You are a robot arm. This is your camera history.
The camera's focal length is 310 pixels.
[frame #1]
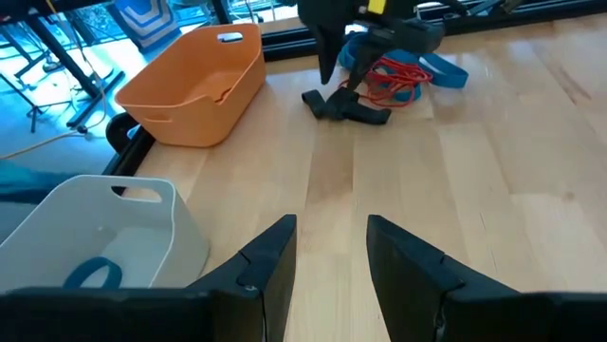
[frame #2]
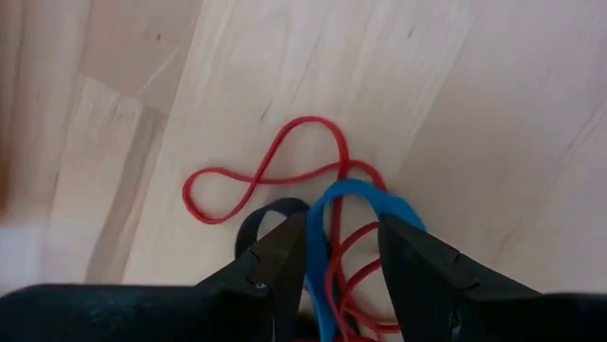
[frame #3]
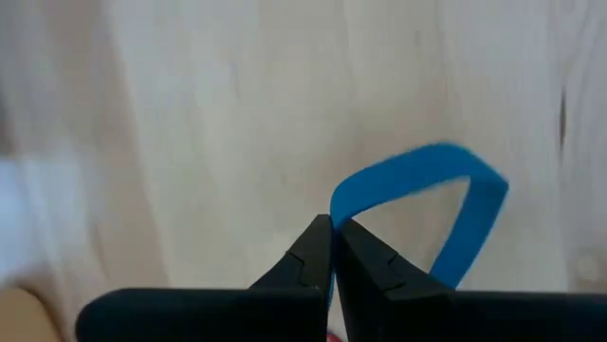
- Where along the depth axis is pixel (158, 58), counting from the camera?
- About 18 centimeters.
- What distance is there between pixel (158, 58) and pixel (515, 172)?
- I'd say 21 centimeters.
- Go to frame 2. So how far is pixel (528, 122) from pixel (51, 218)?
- Approximately 21 centimeters.
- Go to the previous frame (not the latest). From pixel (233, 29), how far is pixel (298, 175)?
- It's about 6 centimeters.
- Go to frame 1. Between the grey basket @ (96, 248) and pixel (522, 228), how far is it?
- About 40 centimeters, straight-line.
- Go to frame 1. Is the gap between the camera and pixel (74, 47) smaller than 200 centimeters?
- No
